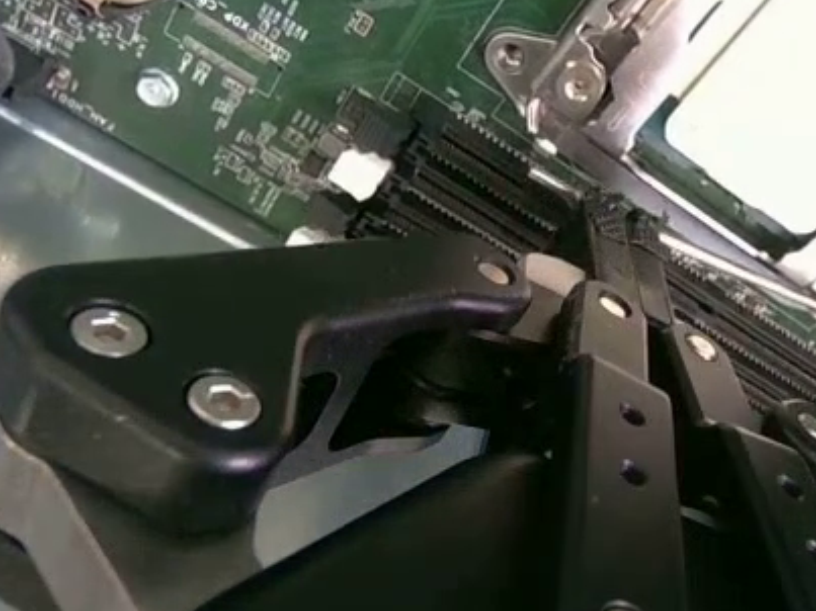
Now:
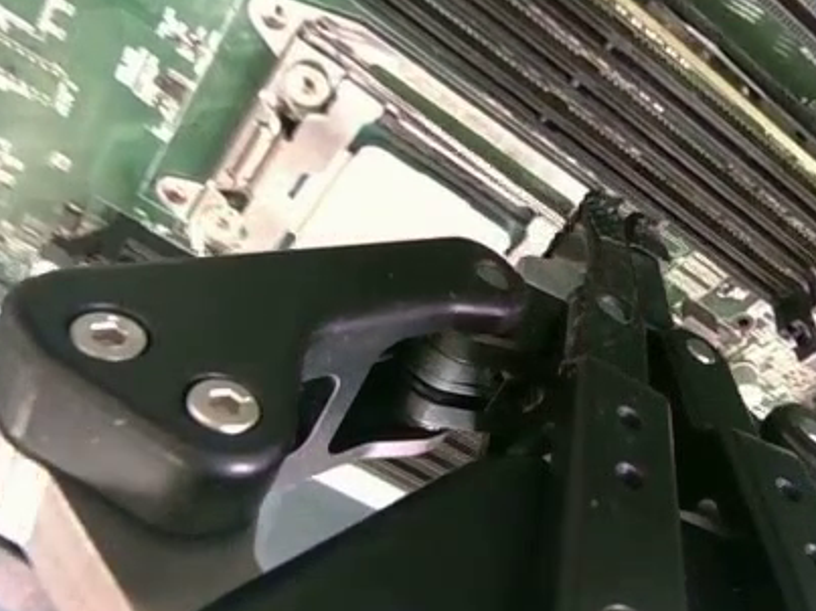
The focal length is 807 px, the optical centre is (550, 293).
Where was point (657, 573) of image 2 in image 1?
on the gripper
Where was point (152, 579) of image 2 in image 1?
on the gripper
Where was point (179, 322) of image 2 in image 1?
on the gripper
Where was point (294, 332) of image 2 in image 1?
on the gripper
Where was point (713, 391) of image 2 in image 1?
on the gripper
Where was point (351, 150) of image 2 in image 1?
out of view
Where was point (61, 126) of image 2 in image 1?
out of view
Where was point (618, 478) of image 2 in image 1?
on the gripper
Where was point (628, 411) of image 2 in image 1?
on the gripper
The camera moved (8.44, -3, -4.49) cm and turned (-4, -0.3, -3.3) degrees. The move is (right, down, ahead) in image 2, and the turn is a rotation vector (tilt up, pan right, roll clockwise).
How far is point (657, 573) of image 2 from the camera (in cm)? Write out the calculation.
Same point in image 1: it moves with the camera, so can't triangulate
Estimated depth ≈ 7.1 cm
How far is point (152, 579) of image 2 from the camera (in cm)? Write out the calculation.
Same point in image 1: it moves with the camera, so can't triangulate
Estimated depth ≈ 6.5 cm
